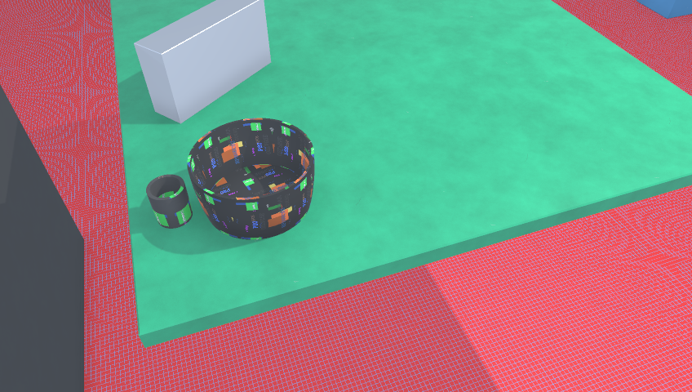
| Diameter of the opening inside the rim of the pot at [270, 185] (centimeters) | 15 |
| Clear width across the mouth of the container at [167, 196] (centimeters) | 4 |
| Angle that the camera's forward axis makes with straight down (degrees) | 45 |
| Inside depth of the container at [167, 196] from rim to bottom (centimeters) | 5 |
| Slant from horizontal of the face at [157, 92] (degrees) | 90 |
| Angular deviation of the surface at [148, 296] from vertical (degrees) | 90 |
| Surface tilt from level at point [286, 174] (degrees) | 0 |
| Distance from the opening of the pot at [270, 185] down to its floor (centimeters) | 8 |
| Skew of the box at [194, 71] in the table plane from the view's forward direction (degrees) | 34 |
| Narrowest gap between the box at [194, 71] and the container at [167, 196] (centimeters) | 18 |
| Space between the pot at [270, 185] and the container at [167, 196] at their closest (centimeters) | 1 |
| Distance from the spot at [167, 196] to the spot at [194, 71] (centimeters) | 24 |
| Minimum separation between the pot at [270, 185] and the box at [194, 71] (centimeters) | 15 |
